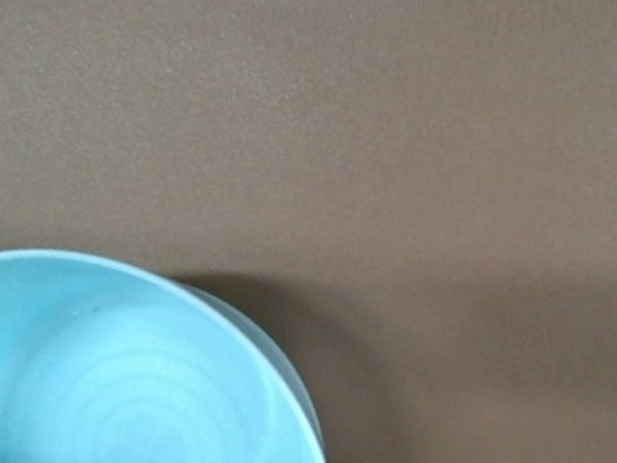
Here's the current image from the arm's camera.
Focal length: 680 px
Which of point (x=540, y=89) and the blue bowl at (x=67, y=446) is at the greater distance from the camera? Reply in plain English. -> Between point (x=540, y=89) and the blue bowl at (x=67, y=446), the one lying at greater depth is the blue bowl at (x=67, y=446).
For this image, determine the depth of point (x=65, y=44). Reply in plain English. -> The depth of point (x=65, y=44) is 19.0 cm.
If I'm looking through this camera, how far away is point (x=367, y=6)? Reply in plain English. -> The camera is separated from point (x=367, y=6) by 17.4 cm.
Is point (x=221, y=27) out past 7 cm from the camera? Yes or no? -> Yes.
Estimate depth: point (x=381, y=248). Reply in plain English. -> The z-distance from the camera to point (x=381, y=248) is 17.6 cm.
What is the distance between the camera and point (x=79, y=381)? Reply in plain English. -> The picture puts point (x=79, y=381) at a depth of 19.0 cm.
